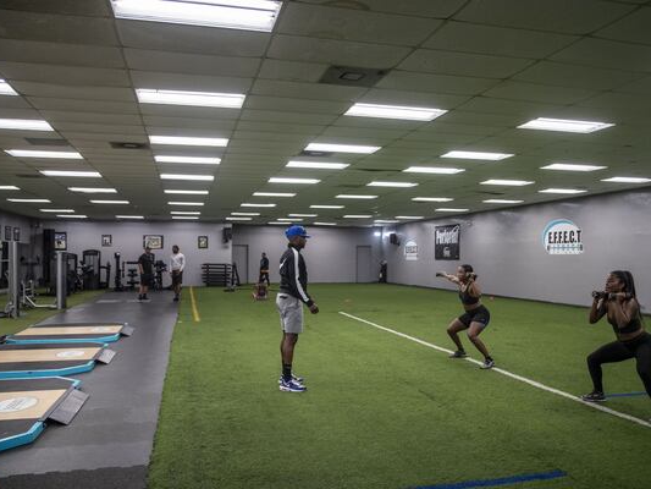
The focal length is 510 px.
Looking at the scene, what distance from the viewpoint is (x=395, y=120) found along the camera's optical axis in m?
6.62

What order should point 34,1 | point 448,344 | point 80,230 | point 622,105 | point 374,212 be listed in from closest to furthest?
point 34,1, point 622,105, point 448,344, point 374,212, point 80,230

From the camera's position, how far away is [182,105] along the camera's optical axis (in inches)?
234

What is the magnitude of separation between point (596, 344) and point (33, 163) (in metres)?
10.5

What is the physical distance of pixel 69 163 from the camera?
9.65 meters

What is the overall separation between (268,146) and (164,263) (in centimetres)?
1584

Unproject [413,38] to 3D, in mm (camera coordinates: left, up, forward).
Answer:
(-697, 1631, 4064)

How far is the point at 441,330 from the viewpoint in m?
9.90

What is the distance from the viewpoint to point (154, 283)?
74.6 ft

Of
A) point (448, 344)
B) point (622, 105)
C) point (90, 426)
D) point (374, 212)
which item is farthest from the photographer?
point (374, 212)

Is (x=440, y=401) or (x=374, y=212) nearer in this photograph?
(x=440, y=401)

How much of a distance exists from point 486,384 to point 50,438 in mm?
4271

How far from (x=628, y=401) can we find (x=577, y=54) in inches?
132

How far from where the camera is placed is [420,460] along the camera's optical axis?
3.58 meters

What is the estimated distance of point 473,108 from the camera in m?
6.04

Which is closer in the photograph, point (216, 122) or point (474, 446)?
point (474, 446)

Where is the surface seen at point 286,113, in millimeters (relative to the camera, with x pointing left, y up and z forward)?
(471, 1587, 6223)

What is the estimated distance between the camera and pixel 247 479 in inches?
128

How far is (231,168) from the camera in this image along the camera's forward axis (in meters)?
10.2

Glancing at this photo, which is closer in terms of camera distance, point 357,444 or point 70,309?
point 357,444

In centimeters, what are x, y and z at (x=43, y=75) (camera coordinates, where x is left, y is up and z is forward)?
(266, 159, 489)

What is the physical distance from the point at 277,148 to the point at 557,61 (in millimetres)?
4725

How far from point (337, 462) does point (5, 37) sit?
4049 mm
